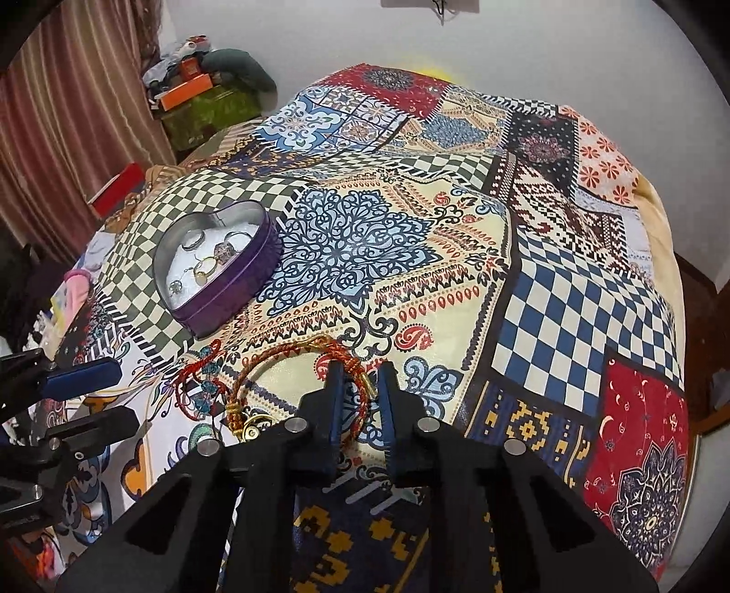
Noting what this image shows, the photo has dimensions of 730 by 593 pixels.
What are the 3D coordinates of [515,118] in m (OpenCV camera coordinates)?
(0.318, -0.363, 0.405)

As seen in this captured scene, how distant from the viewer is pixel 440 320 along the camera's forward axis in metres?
0.129

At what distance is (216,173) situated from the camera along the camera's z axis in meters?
0.275

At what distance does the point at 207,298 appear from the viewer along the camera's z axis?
156 mm

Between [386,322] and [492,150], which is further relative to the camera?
[492,150]

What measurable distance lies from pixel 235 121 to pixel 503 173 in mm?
1559

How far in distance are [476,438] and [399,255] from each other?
11.2 centimetres

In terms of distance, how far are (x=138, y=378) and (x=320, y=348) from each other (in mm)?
140

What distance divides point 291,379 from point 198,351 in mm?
76

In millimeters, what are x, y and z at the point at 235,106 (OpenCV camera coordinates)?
(-669, -1085, 1187)

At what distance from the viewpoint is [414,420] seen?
0.082 meters

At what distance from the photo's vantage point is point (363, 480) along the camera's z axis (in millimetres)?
91

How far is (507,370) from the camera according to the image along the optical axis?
4.80 inches

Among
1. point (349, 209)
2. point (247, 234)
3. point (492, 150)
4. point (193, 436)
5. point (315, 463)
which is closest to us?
point (315, 463)

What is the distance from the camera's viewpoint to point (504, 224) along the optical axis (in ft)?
0.556

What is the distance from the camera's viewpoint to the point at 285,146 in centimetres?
37.4

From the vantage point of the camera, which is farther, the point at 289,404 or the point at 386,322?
the point at 386,322

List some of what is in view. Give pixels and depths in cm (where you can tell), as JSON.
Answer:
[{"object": "purple heart tin", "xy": [227, 300], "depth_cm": 16.8}, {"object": "braided bracelet", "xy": [273, 356]}, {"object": "red cord bracelet", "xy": [191, 373]}, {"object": "patchwork bed", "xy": [570, 297], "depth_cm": 13.6}]
